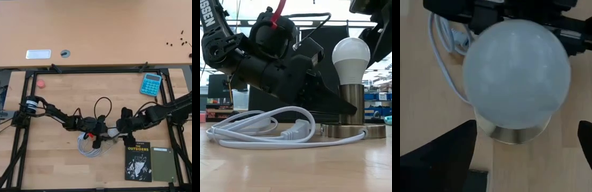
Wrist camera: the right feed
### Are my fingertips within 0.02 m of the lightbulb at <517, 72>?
Nope.

